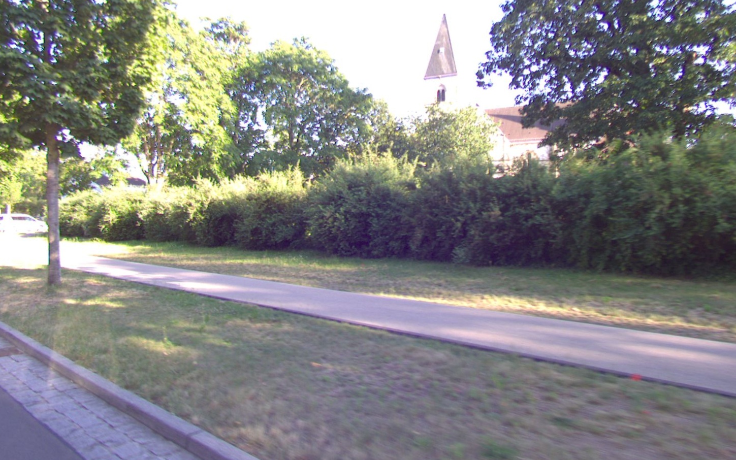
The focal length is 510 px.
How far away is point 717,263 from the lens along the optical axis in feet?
26.0

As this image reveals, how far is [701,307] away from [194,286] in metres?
8.28

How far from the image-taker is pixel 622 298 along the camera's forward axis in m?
7.14

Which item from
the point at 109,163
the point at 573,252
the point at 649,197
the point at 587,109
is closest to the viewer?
the point at 649,197

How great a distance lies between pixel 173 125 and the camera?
176 feet

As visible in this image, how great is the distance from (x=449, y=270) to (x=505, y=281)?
1385 millimetres

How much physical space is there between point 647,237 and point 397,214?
563 cm

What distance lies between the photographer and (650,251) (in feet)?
26.4

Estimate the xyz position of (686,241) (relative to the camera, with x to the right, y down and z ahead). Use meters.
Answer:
(4.97, 0.18, 7.93)

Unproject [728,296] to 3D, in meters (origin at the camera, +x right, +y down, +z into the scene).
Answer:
(4.76, 0.85, 6.73)

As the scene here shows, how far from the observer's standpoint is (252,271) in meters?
11.9

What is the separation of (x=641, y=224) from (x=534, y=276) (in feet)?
6.18

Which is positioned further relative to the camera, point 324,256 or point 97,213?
point 97,213

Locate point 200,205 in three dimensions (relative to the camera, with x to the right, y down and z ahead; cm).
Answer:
(-576, -81, 1747)

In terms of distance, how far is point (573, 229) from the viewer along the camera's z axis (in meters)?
9.42

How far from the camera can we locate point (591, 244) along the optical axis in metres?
8.93

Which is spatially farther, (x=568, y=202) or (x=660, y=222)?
(x=568, y=202)

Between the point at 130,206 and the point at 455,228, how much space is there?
691 inches

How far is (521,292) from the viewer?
8.00 meters

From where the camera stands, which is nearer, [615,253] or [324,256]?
[615,253]

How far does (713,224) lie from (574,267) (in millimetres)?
2578

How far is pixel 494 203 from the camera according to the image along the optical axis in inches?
388

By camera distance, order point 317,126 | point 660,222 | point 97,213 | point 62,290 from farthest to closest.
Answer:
point 317,126 → point 97,213 → point 62,290 → point 660,222
